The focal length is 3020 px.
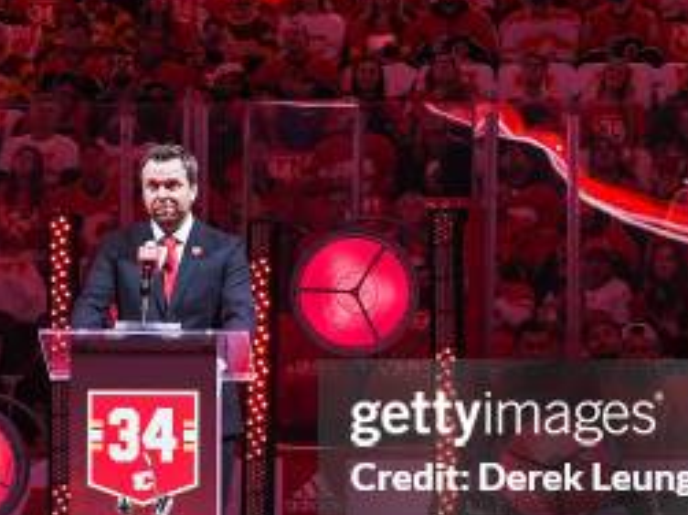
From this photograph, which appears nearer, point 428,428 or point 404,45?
point 428,428

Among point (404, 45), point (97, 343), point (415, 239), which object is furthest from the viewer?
point (404, 45)

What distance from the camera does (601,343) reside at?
39.1 ft

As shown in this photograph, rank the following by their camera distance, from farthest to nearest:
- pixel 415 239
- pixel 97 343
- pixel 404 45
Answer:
pixel 404 45, pixel 415 239, pixel 97 343

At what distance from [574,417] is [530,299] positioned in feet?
1.65

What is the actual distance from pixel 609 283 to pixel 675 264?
0.93ft

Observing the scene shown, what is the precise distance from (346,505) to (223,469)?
3.29 m

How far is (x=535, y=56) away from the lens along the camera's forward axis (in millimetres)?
15371

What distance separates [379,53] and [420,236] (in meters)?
3.58

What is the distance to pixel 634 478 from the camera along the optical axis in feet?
39.4

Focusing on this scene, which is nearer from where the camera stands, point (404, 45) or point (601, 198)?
point (601, 198)

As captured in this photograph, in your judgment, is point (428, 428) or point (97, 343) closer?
point (97, 343)

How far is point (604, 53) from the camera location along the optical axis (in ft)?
50.1

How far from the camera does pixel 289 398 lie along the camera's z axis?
11907mm

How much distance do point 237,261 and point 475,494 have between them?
116 inches

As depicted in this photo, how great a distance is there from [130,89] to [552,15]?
109 inches

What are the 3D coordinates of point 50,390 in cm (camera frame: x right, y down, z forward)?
(-112, 51, 1156)

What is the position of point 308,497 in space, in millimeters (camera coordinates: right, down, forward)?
(-142, 959, 12084)

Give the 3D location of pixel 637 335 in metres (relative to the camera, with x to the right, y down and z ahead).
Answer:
(1.15, 0.31, 11.92)

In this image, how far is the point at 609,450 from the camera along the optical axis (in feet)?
39.4

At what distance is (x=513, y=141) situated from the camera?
11903mm

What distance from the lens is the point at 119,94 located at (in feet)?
46.1

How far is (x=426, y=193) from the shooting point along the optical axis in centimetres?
1187
